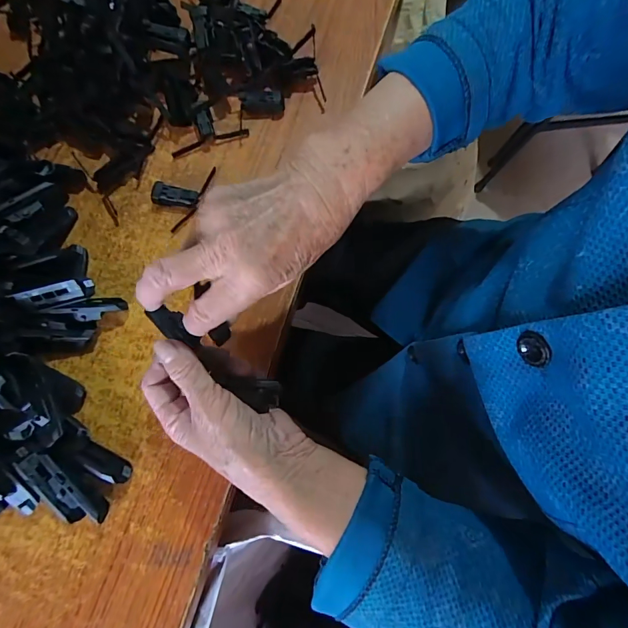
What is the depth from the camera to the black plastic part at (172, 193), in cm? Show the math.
Edge pixels: (151, 191), (197, 203)
True size across the line of sight ≈ 4.9 cm
Size in pixels = √((197 − 151)² + (203 − 191)²) = 48 px
Focal length ≈ 380 px
Distance from the camera = focal length × true size / size in pixels = 380 × 4.9 / 48 = 38.8 cm
